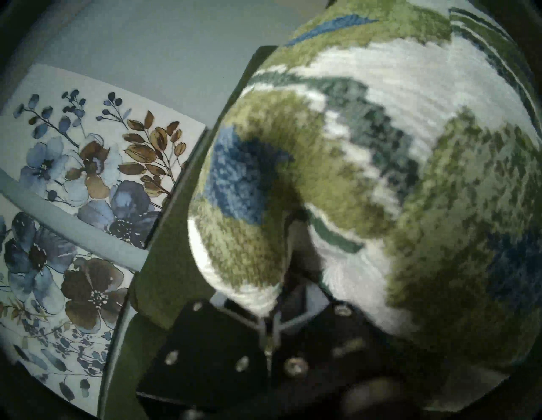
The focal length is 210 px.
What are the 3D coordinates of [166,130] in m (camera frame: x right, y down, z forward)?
(-0.464, -0.359, 0.870)

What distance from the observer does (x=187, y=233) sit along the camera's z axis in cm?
48.8

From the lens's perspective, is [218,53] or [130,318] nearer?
[130,318]

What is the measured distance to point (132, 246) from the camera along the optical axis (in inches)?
30.47

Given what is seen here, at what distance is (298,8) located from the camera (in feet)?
4.21

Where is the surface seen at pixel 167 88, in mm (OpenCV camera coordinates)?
(-510, -605, 929)

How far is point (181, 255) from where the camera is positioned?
473mm

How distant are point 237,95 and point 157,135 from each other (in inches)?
18.15

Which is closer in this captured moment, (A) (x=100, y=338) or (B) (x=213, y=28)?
(A) (x=100, y=338)

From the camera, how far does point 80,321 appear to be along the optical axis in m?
0.65

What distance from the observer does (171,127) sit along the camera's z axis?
2.881 feet

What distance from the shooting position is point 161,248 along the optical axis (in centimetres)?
49.3

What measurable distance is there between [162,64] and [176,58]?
3.27 inches

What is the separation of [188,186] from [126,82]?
829mm

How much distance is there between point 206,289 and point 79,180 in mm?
781

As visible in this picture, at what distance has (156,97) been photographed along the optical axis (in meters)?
0.91

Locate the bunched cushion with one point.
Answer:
[381, 147]

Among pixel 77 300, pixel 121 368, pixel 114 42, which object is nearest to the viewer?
pixel 121 368
